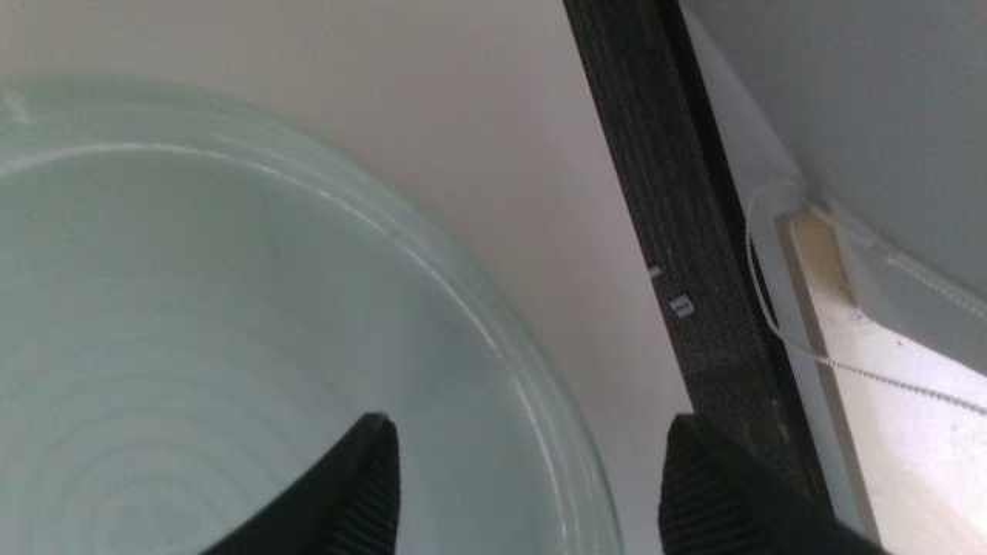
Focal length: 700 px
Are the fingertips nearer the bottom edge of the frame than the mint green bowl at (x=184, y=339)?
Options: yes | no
yes
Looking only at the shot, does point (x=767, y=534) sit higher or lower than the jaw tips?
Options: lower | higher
lower
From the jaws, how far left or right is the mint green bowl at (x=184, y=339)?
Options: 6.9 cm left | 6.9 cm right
6.9 cm left
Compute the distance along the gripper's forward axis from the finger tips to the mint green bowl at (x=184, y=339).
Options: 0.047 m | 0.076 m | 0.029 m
0.029 m
